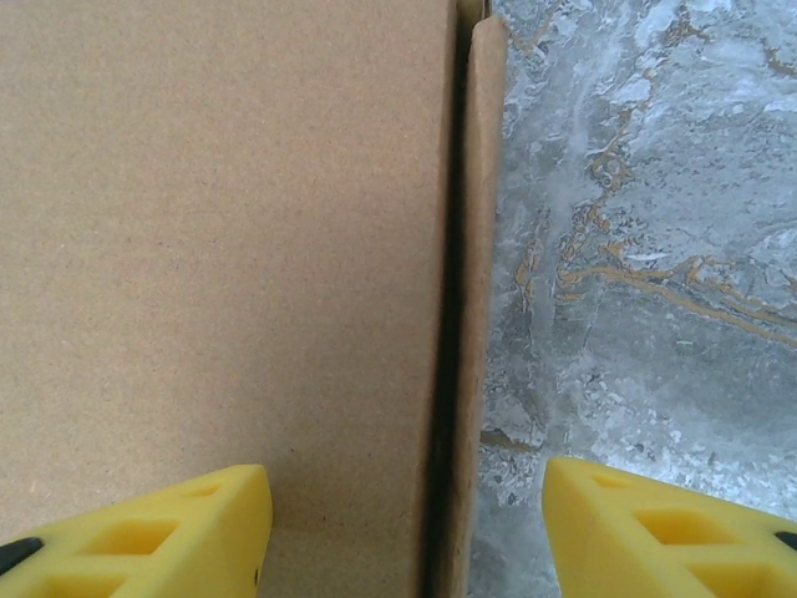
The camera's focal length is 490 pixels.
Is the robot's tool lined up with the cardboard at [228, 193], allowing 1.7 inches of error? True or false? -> False
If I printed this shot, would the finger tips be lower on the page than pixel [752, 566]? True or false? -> False.
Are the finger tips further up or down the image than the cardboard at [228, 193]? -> The finger tips are further down in the image.
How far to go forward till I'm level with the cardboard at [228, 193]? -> 4.8 centimeters from the fingertips.
